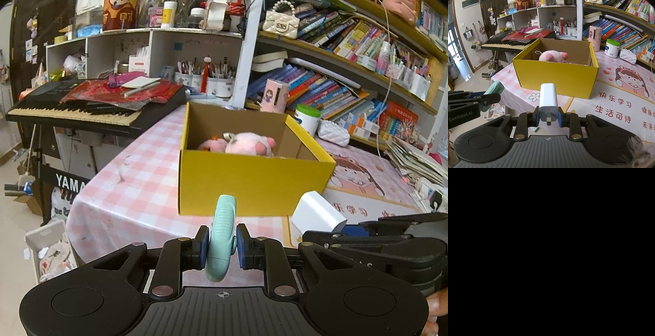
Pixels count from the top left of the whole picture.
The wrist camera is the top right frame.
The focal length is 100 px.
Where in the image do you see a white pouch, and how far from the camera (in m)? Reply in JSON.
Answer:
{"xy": [627, 58], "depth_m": 0.441}

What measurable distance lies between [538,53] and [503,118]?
1.335 ft

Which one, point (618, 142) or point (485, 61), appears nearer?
point (618, 142)

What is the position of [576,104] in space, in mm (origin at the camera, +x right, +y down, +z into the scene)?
(86, 56, 286)

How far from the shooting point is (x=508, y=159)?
3.6 cm

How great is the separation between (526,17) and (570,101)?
1291mm

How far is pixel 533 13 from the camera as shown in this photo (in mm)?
986

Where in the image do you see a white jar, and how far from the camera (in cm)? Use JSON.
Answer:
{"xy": [611, 48], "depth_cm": 46.3}

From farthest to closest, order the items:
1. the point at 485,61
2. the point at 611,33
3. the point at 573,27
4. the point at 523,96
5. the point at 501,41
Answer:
the point at 485,61 > the point at 501,41 > the point at 573,27 > the point at 611,33 > the point at 523,96

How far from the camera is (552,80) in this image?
11.06 inches

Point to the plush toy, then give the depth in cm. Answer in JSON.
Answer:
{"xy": [551, 56], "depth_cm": 25.5}

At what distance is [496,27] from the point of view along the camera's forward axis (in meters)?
1.55

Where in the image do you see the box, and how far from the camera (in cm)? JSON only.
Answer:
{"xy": [558, 76], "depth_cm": 26.5}

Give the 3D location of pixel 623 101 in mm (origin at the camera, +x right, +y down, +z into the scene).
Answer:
(273, 59, 266)

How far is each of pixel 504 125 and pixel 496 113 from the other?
1204mm

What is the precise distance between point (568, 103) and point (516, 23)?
1188mm

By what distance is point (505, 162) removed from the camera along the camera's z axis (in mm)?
33

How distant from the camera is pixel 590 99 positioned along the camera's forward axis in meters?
0.29

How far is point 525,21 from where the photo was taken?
107.2 centimetres

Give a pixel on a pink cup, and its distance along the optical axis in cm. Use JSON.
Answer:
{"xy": [595, 37], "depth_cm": 49.5}

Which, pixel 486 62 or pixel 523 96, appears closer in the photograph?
pixel 523 96

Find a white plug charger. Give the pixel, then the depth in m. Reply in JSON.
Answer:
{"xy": [548, 98], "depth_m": 0.132}

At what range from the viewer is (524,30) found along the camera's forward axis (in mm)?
810
